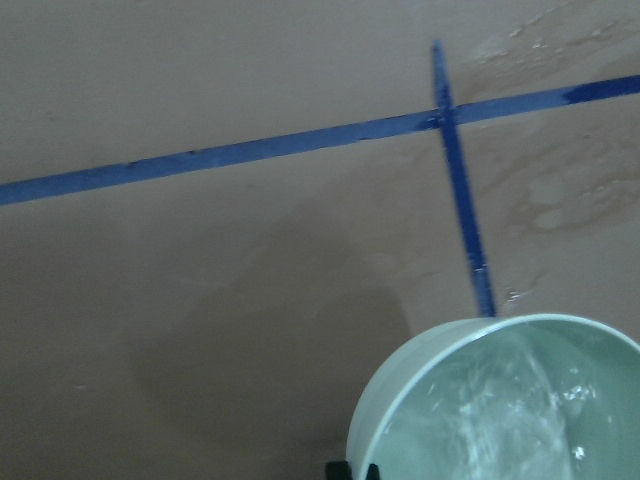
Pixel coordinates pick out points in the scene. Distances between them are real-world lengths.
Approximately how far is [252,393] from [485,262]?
0.458 feet

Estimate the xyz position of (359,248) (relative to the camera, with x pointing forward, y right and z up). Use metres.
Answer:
(0.241, 0.020, -0.003)

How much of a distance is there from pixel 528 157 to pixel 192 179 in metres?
0.177

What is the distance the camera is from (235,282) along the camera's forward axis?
232mm

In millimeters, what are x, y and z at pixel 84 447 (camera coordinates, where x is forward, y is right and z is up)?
(223, -113, -98)

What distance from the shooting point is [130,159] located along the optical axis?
0.734 ft

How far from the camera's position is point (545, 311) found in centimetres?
25.4

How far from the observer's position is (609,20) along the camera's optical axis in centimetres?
25.7

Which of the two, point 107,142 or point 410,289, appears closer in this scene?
point 107,142

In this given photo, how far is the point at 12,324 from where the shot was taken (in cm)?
21.7

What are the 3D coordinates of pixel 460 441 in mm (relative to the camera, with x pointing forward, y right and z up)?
(197, 59, -84)

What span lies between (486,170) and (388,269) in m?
0.074

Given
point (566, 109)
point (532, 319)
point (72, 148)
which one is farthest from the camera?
point (566, 109)

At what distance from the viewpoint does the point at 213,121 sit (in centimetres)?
22.9

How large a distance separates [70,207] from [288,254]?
0.106m

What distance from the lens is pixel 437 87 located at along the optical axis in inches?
9.62

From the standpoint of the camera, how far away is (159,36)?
0.225 m

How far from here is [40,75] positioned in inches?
8.54

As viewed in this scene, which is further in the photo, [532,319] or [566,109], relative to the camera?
[566,109]

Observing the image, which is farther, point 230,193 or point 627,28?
point 627,28

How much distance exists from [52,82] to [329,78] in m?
0.132

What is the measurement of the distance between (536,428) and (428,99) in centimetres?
16.5

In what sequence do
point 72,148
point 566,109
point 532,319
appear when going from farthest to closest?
point 566,109, point 72,148, point 532,319
